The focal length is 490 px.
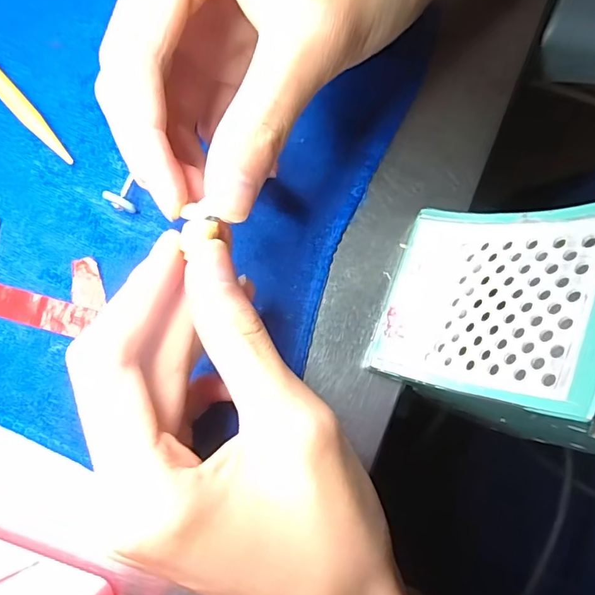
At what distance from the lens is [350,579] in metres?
0.138

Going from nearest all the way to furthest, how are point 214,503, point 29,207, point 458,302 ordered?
1. point 214,503
2. point 458,302
3. point 29,207

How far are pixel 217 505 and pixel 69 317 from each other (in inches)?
4.82

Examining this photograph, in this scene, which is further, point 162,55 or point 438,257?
point 438,257

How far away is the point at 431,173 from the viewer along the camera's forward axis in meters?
0.232

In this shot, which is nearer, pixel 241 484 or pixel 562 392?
pixel 241 484

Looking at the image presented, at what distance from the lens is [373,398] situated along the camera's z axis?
21.0 cm

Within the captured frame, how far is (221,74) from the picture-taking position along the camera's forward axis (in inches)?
7.69

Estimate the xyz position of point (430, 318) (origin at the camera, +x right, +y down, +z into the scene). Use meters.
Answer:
(0.055, 0.009, 0.205)

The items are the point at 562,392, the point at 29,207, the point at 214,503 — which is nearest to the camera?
the point at 214,503

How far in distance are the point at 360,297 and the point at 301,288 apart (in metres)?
0.027

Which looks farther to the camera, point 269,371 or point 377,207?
point 377,207

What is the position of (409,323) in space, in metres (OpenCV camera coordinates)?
(0.047, 0.011, 0.206)

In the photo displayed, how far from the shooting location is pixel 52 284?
215 mm

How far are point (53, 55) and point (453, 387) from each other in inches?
9.42

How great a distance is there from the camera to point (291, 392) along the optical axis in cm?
14.0

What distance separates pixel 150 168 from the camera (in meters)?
0.148

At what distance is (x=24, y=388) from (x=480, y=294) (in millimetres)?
195

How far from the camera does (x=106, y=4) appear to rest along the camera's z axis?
246 millimetres

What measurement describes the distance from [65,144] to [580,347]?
0.744ft

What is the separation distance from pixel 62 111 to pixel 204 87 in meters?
0.088

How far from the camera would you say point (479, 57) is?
259mm

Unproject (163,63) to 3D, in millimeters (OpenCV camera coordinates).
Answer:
(-39, -67, 145)
